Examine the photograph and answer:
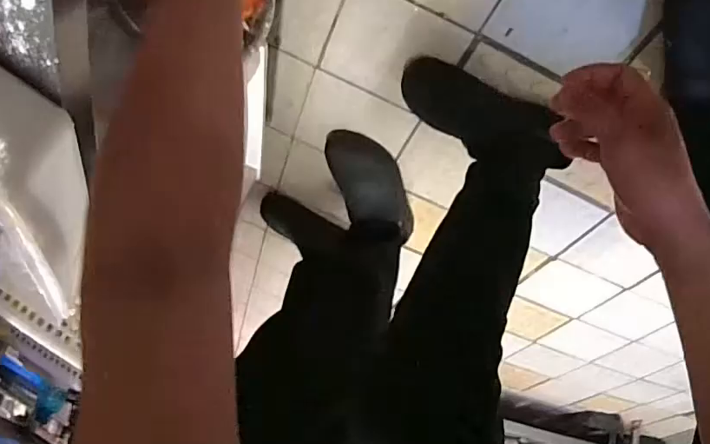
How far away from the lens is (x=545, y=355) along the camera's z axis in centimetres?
149.3

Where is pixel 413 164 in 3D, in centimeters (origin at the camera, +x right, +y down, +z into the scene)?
(10.9, -10.8, 100.5)

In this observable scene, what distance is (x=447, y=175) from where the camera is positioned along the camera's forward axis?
1.000 metres

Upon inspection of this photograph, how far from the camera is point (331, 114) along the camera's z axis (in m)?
0.962

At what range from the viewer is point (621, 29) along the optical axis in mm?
635

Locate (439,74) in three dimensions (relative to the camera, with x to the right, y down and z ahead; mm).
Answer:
(127, -227, 801)

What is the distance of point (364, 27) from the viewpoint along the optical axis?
0.790 metres

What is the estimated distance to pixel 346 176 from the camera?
1043 mm

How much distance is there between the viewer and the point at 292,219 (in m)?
1.200

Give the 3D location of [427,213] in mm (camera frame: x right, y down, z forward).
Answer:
(149, -17, 1094)

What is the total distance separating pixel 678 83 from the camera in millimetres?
607

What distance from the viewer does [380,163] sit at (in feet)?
3.358
